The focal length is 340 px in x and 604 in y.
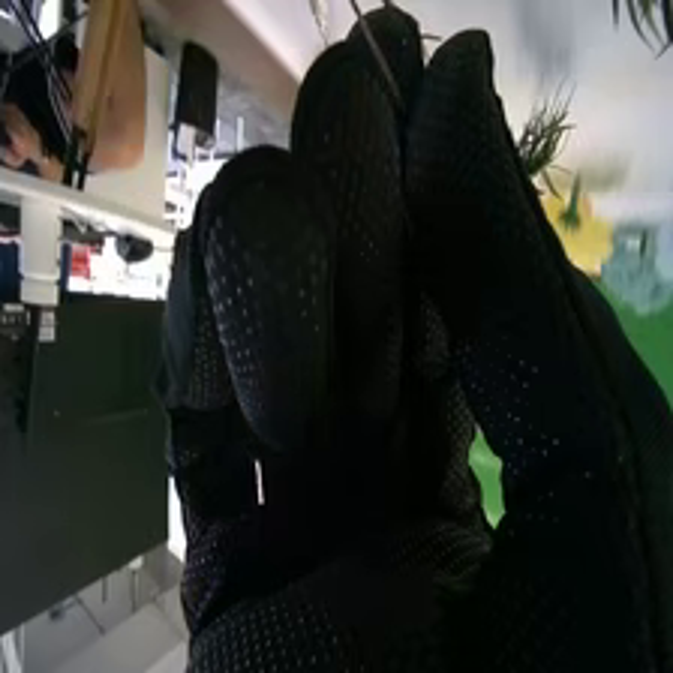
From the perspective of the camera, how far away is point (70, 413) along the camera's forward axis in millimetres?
751

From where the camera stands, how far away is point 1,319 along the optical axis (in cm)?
65.8

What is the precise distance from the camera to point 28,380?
0.690m

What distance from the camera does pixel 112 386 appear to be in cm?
81.3

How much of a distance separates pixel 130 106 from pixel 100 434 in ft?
3.000

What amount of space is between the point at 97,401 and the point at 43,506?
152mm

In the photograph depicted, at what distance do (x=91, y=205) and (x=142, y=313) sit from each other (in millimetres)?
265

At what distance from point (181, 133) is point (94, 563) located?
1627 millimetres

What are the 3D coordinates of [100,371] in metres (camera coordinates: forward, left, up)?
(0.795, 0.564, -0.049)

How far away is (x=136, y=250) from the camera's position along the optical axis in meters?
0.919

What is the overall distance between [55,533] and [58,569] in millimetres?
46

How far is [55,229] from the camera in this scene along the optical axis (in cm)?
59.5

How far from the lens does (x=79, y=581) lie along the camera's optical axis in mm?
769

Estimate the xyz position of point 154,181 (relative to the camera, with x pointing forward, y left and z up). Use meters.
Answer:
(2.065, 1.132, 0.525)

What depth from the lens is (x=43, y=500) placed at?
0.717 metres

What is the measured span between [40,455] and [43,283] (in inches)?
10.18

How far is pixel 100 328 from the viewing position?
79.7 cm

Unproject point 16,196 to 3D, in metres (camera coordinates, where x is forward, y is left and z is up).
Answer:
(0.546, 0.523, 0.125)
